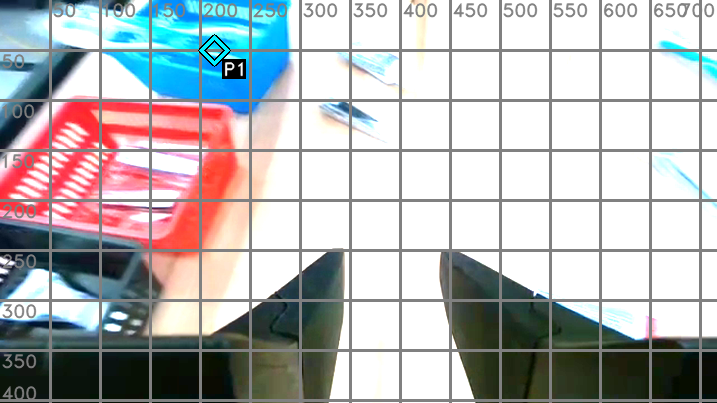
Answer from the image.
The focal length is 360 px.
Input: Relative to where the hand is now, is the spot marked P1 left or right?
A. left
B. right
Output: A. left
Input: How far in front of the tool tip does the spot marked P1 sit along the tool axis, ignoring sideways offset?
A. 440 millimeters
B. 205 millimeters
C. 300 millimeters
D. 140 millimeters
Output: C. 300 millimeters
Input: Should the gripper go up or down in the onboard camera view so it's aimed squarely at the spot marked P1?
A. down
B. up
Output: B. up
